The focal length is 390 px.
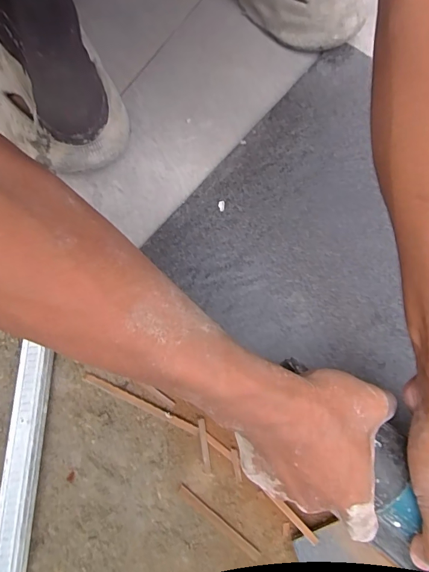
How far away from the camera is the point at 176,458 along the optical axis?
392 millimetres

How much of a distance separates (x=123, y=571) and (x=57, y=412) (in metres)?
0.161

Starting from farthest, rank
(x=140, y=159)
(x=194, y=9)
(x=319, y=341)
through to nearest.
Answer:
1. (x=194, y=9)
2. (x=140, y=159)
3. (x=319, y=341)

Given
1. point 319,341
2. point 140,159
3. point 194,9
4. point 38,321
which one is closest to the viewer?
point 38,321

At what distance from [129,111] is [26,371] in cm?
29.0

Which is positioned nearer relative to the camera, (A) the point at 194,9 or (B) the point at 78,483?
(B) the point at 78,483

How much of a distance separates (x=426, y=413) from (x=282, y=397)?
0.321 feet

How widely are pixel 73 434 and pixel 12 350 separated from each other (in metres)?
0.107

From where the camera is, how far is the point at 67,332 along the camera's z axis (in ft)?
0.618

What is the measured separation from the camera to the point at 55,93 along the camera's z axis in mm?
256

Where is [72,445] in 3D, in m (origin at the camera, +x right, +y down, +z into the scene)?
(-0.141, 0.159, 0.387)

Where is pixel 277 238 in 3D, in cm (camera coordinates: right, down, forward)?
(6.1, -4.7, 37.8)

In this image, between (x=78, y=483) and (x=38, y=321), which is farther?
(x=78, y=483)

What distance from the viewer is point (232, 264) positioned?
14.57 inches

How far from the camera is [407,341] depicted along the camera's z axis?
1.154 feet

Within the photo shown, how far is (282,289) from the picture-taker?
0.367 m

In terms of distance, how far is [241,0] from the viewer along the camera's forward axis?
0.440 meters

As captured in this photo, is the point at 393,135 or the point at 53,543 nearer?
the point at 393,135

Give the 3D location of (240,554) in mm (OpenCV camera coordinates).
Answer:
(24, 256, 371)

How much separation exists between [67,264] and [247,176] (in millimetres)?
256

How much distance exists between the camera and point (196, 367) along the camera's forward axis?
0.204m

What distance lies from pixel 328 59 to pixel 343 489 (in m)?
0.421

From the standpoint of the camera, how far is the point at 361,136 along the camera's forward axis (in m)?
0.413
